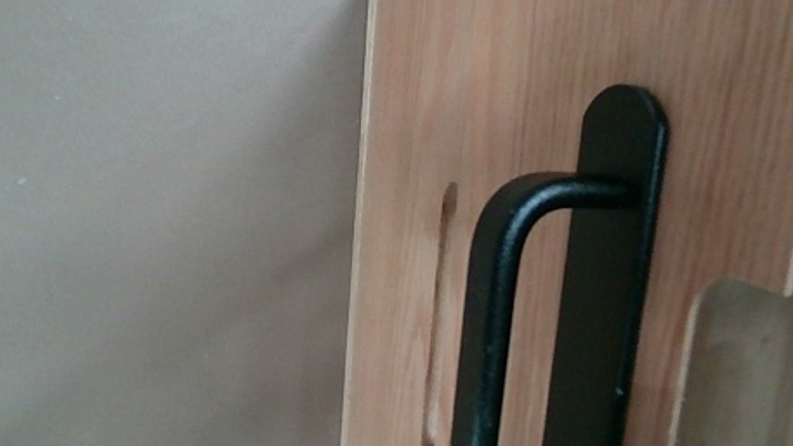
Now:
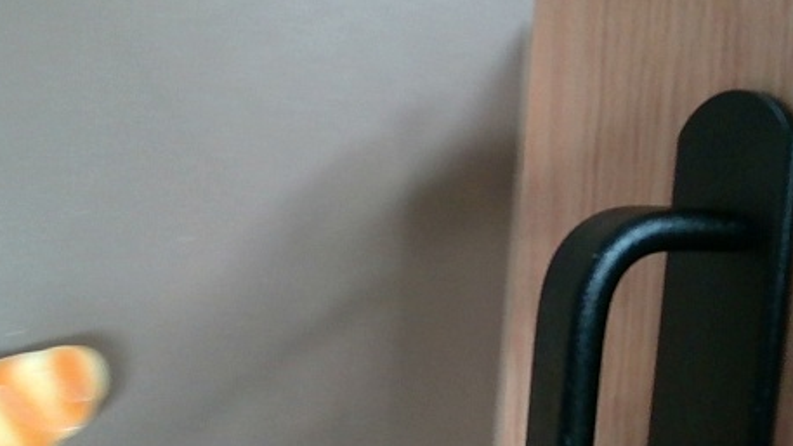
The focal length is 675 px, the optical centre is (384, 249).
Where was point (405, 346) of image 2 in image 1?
[247, 284]
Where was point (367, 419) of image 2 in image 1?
[212, 354]
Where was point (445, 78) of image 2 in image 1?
[279, 24]
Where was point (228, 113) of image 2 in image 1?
[55, 56]
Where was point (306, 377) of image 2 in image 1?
[149, 315]
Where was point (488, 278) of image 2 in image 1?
[328, 220]
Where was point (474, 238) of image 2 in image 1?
[313, 181]
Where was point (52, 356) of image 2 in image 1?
out of view
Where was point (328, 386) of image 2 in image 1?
[173, 323]
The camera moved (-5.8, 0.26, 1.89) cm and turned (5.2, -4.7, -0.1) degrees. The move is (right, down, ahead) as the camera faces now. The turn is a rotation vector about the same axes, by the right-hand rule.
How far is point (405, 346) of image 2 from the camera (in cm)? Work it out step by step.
In image 1: (247, 284)
Lens distortion: small
Without the rotation = (247, 284) rotated by (-5.2, 4.7, 0.1) degrees = (303, 345)
Disparity in x = 303 - 405 = -102 px
Pixels from centre = 303 - 384 = -81 px
Depth = (focal length * move right - pixels from centre * move ahead) / disparity = (675 * (-5.8) - (-81) * 1.89) / (-102) = (-3915 - (-153.09)) / (-102) = -3761.91 / (-102) = 36.9 cm
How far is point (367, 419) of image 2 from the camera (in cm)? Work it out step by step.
In image 1: (212, 354)
Lens distortion: small
Without the rotation = (212, 354) rotated by (-5.2, 4.7, 0.1) degrees = (267, 415)
Disparity in x = 267 - 367 = -100 px
Pixels from centre = 267 - 384 = -117 px
Depth = (focal length * move right - pixels from centre * move ahead) / disparity = (675 * (-5.8) - (-117) * 1.89) / (-100) = (-3915 - (-221.13)) / (-100) = -3693.87 / (-100) = 36.9 cm
